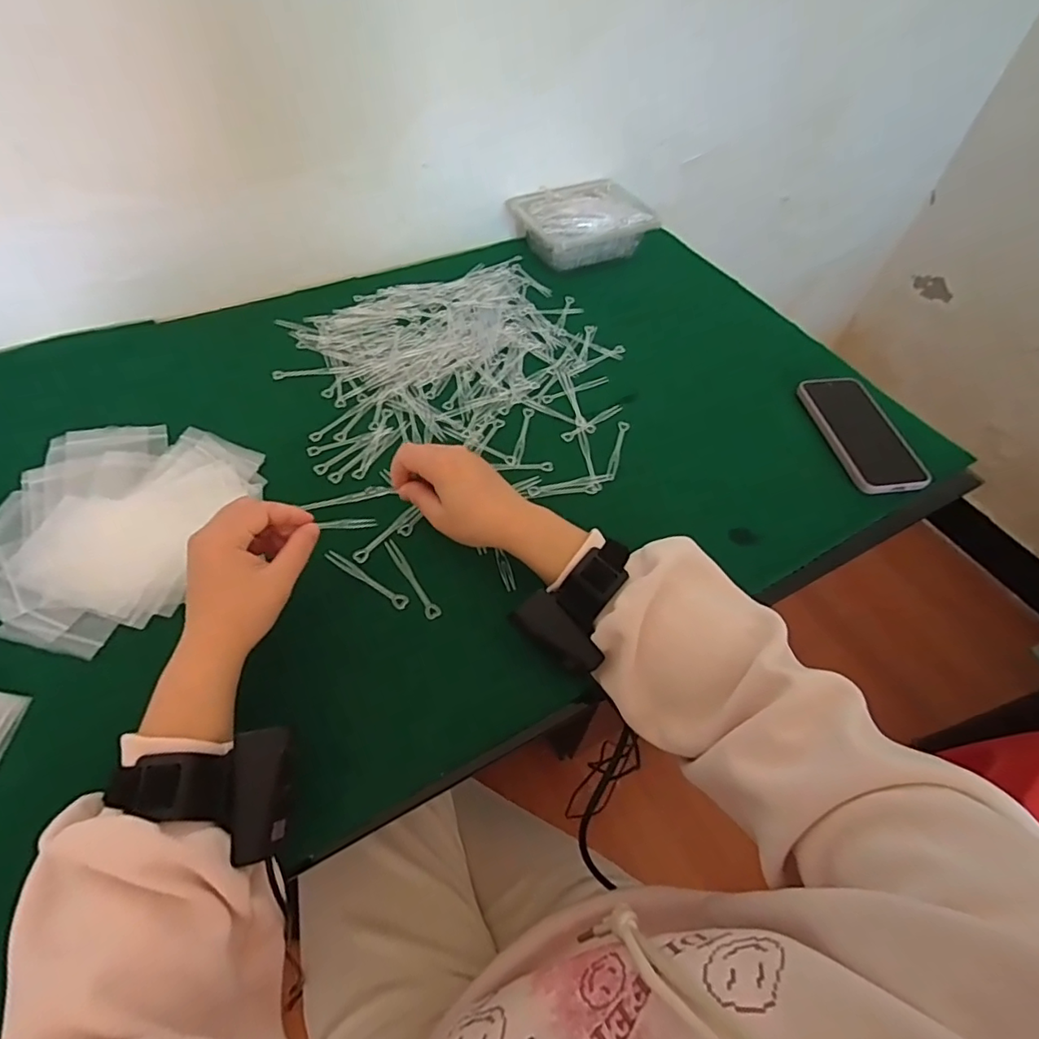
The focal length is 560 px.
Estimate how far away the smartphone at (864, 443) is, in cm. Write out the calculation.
Edges: (818, 379), (902, 492)
True size across the line of sight ≈ 15.3 cm
Size in pixels = √((902 - 818)² + (492 - 379)²) = 141 px
Distance from the camera = focal length × true size / size in pixels = 560 × 15.3 / 141 = 60.8 cm
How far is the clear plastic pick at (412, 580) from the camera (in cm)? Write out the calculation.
Edges: (386, 541), (437, 618)
True size across the line of sight ≈ 7.9 cm
Size in pixels = √((437 - 386)² + (618 - 541)²) = 92 px
Distance from the camera = focal length × true size / size in pixels = 560 × 7.9 / 92 = 48.1 cm
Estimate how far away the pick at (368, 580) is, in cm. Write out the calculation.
Edges: (324, 554), (407, 606)
True size across the line of sight ≈ 8.3 cm
Size in pixels = √((407 - 324)² + (606 - 554)²) = 98 px
Distance from the camera = focal length × true size / size in pixels = 560 × 8.3 / 98 = 47.4 cm
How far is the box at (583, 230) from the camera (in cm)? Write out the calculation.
Edges: (518, 234), (645, 205)
True size across the line of sight ≈ 18.3 cm
Size in pixels = √((645 - 518)² + (234 - 205)²) = 130 px
Distance from the camera = focal length × true size / size in pixels = 560 × 18.3 / 130 = 78.8 cm
